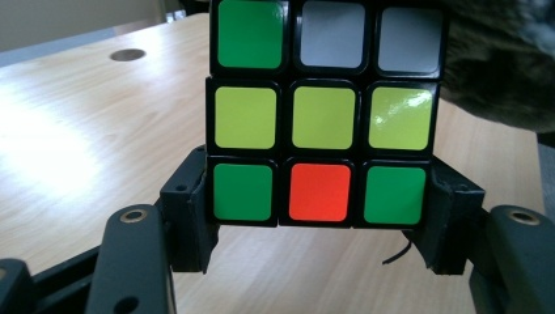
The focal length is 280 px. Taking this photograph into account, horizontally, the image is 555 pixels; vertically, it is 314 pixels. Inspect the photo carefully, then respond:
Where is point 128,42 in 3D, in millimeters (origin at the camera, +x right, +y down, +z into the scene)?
(-237, -184, 455)

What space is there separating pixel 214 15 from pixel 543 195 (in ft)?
0.977

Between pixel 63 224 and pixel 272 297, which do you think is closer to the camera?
pixel 272 297

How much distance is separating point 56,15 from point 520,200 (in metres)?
1.759

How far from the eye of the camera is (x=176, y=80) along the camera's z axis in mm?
362

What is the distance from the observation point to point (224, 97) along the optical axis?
0.251 feet

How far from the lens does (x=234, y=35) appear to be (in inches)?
2.87

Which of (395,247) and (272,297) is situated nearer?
(272,297)

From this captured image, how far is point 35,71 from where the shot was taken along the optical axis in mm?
362

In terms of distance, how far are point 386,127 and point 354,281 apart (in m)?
0.126

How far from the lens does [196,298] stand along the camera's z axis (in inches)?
6.25

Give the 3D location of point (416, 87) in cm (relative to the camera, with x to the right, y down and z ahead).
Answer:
(3.8, -1.9, 7.6)

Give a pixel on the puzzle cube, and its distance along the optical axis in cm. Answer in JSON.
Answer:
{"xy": [321, 110], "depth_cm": 7.7}

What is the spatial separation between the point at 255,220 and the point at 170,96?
287 millimetres

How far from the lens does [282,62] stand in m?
0.074

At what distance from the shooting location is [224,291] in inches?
6.41

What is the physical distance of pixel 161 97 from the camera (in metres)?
0.328

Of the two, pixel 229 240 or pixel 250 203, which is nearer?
pixel 250 203
